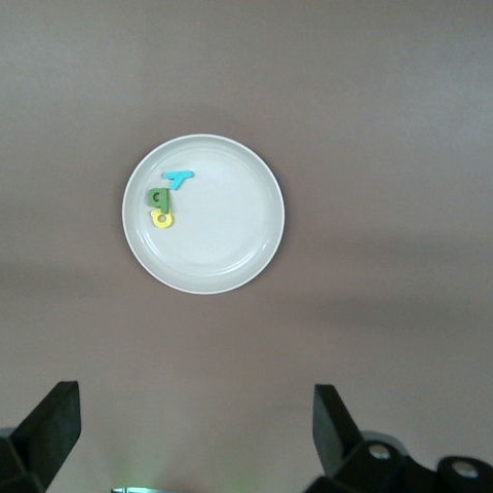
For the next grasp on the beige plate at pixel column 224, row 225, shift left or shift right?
Right
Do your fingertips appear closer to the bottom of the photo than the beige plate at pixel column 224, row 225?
Yes
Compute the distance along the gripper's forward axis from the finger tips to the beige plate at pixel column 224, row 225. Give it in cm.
35.1 centimeters
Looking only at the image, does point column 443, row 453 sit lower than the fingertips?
Yes
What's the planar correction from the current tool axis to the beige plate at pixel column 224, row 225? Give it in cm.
Right by 1.2 centimeters and up by 4.8 centimeters
